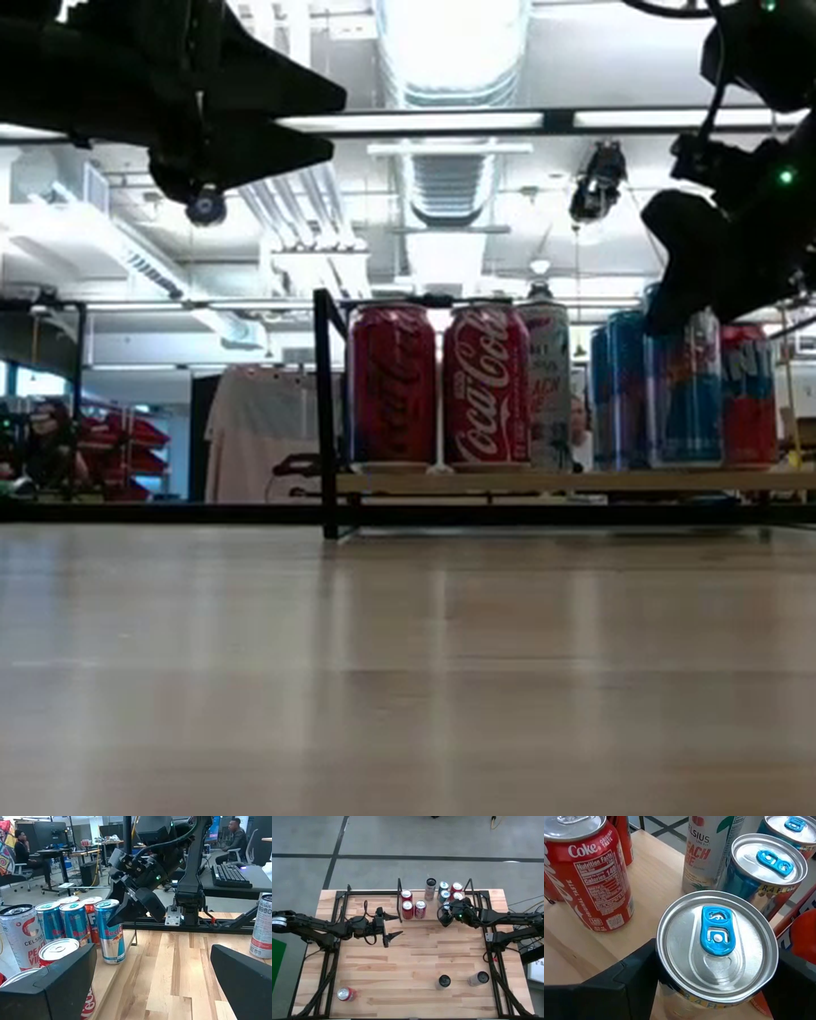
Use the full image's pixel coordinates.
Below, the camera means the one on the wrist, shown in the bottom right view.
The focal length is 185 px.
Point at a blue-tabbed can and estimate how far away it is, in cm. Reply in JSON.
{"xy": [715, 949], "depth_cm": 7.3}
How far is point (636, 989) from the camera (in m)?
0.068
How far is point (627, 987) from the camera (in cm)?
6.1
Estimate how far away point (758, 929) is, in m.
0.084
